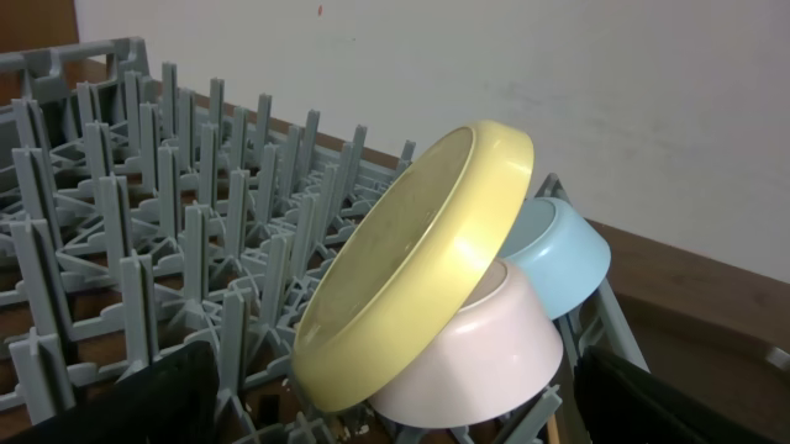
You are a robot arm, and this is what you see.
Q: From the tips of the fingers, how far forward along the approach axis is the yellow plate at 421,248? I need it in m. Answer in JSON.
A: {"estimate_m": 0.058}
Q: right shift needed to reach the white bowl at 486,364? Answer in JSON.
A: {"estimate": true}
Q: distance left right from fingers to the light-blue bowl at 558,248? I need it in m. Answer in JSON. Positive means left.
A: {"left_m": -0.108}
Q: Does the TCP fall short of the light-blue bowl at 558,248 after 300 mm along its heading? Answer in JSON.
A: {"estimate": false}
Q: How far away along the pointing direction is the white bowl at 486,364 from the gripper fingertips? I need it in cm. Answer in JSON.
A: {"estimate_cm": 6.8}
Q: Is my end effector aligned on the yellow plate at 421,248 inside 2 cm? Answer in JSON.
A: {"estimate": true}
